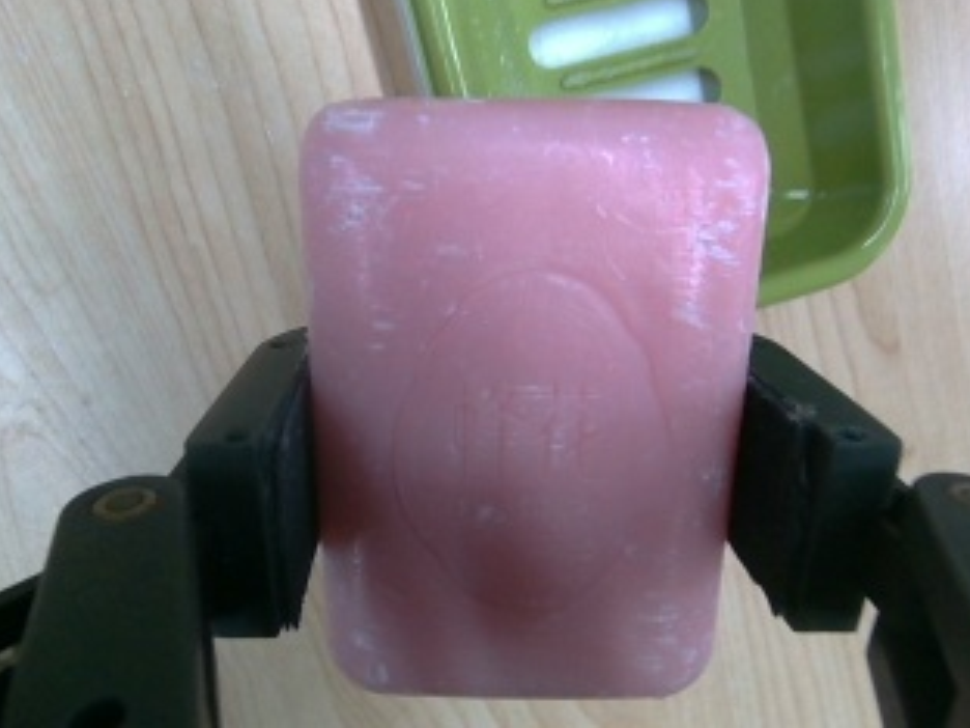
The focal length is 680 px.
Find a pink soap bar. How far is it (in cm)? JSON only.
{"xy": [533, 231], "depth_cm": 6.1}
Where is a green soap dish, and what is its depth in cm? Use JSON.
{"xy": [775, 48], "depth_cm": 14.5}
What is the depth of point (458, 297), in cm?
6.3
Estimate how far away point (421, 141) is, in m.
0.06
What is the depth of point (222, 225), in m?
0.15
